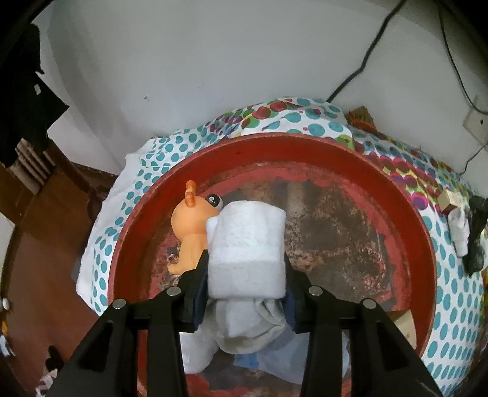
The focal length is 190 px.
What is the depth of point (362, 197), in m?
0.197
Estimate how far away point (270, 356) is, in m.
0.105
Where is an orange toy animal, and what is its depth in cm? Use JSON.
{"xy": [190, 215], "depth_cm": 14.3}
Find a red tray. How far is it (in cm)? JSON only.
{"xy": [360, 240], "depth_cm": 17.2}
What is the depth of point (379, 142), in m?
0.251
